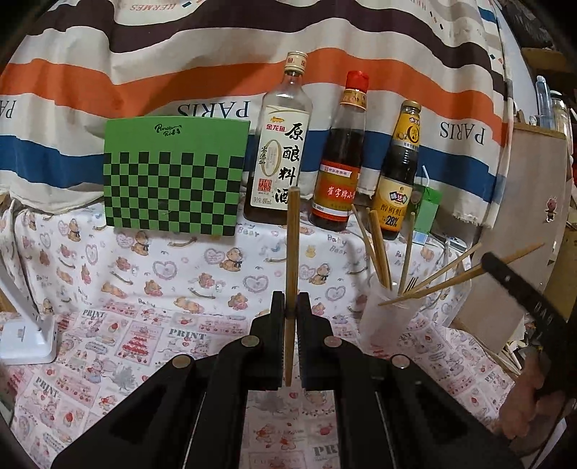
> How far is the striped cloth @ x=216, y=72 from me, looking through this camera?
25.2 centimetres from the camera.
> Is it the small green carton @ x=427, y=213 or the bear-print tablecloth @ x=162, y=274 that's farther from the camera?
The small green carton is further away.
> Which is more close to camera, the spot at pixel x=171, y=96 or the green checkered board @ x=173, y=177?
The green checkered board @ x=173, y=177 is nearer.
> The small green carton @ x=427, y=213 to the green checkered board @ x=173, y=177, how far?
Around 40.5 centimetres, point to point.
